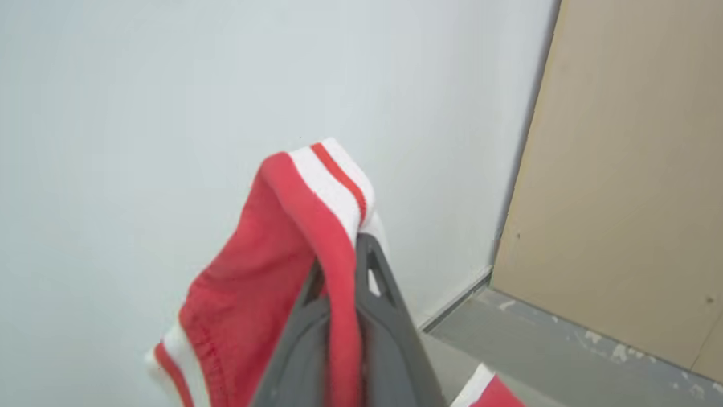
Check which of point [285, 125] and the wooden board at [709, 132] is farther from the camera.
the wooden board at [709, 132]
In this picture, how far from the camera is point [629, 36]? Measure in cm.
about 92.3 cm
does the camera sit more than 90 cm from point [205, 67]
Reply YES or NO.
NO
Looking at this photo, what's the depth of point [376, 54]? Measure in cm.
about 60.7 cm
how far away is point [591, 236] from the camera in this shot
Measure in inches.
about 42.1 in
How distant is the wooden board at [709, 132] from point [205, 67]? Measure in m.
about 1.027 m
